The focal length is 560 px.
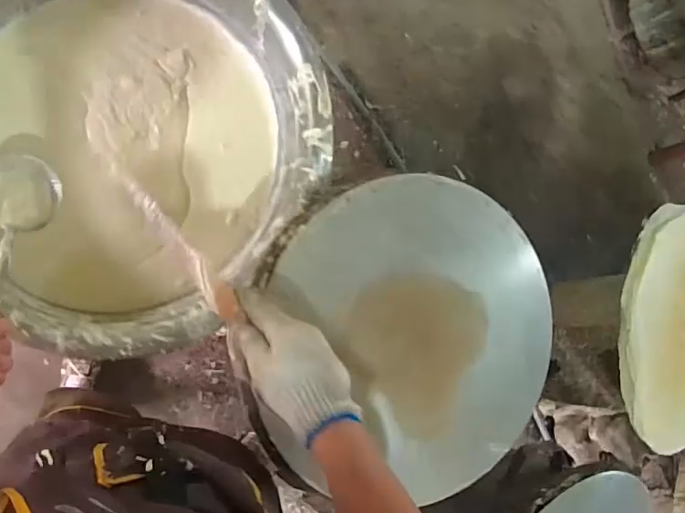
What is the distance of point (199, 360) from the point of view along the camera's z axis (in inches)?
53.09

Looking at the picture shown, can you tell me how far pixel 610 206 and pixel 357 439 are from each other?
5.970 feet

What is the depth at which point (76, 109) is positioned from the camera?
2.227ft

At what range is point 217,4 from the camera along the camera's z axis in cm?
72.2

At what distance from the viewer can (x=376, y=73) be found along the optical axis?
5.385 feet

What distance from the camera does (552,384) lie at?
1.162 metres

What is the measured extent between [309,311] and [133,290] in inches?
9.46

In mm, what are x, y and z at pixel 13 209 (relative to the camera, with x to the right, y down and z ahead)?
(-380, -52, 572)

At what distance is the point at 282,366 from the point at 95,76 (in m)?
0.498

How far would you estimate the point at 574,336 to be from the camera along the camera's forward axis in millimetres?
1004

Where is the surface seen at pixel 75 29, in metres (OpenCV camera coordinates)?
(-0.367, -0.325, 0.682)

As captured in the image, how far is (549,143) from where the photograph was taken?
5.935 ft

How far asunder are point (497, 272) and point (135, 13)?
0.618 m

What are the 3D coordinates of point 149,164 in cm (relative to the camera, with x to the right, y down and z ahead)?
(-25.4, -12.3, 70.5)

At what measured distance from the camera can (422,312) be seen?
25.12 inches

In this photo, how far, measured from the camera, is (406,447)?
2.092 feet

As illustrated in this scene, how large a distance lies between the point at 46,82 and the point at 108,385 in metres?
0.741

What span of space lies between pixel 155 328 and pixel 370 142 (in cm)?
105.6
